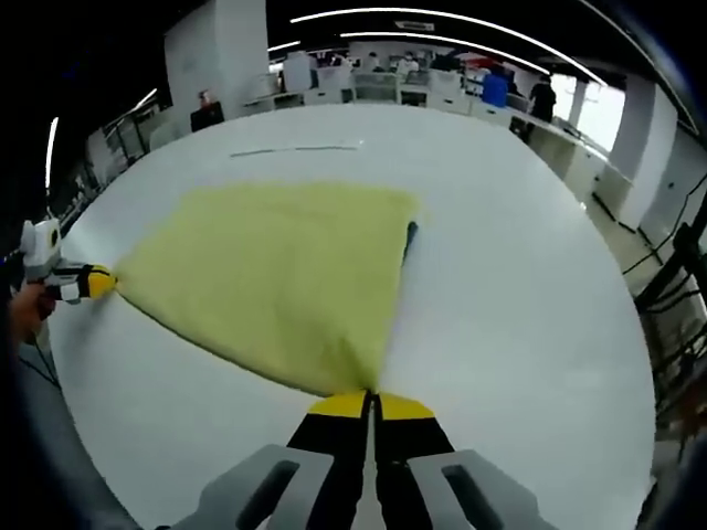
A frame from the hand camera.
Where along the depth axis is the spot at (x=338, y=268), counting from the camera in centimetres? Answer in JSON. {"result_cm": 16.8}
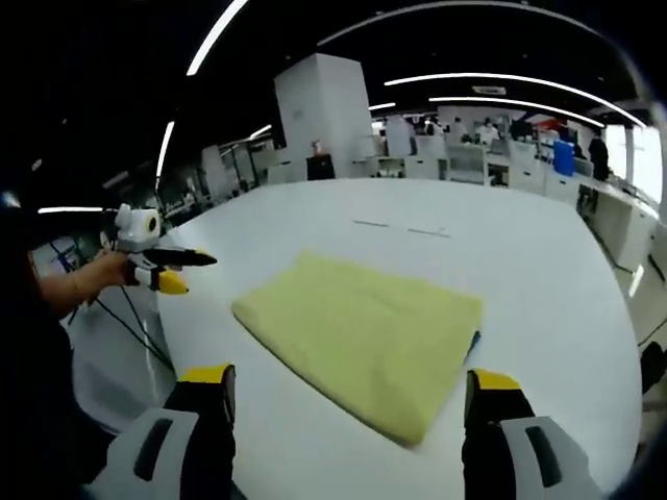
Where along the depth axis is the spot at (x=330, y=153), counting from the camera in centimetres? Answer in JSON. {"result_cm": 278.0}
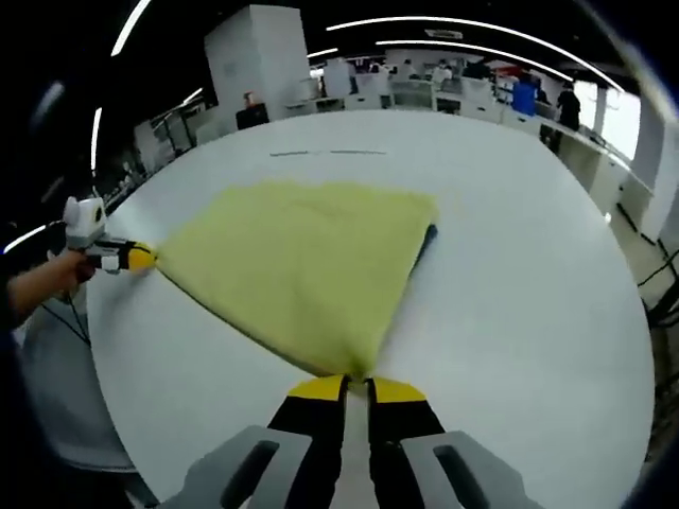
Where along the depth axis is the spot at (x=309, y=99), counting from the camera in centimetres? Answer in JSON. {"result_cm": 200.7}
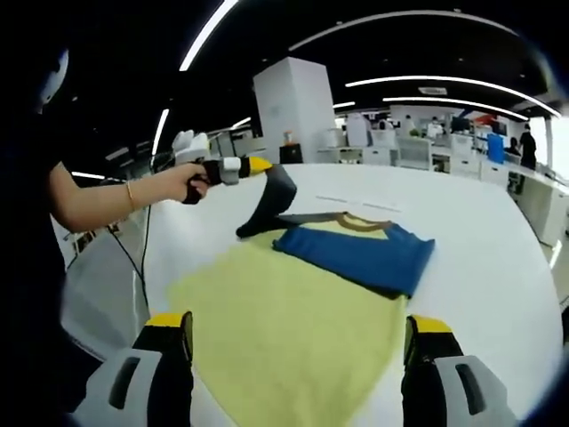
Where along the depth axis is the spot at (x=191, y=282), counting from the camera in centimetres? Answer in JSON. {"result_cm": 32.6}
